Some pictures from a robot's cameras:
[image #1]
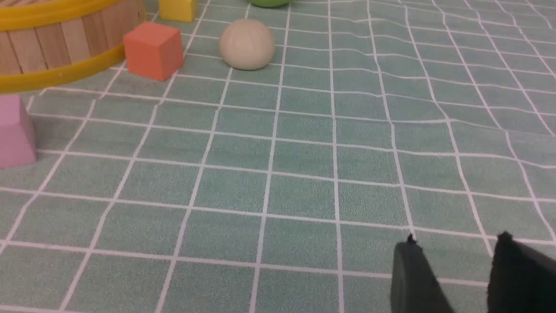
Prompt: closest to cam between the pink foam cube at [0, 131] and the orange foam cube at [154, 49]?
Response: It looks like the pink foam cube is nearer.

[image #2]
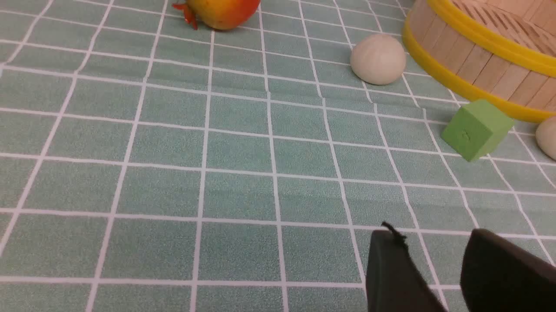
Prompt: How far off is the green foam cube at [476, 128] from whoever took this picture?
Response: Maybe 31.3 cm.

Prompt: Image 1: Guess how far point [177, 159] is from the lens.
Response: 31.9 cm, roughly.

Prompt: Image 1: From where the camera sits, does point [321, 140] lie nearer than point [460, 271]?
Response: No.

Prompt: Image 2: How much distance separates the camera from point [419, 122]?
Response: About 35.0 cm from the camera.

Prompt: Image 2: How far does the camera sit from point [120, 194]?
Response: Its depth is about 23.0 cm.

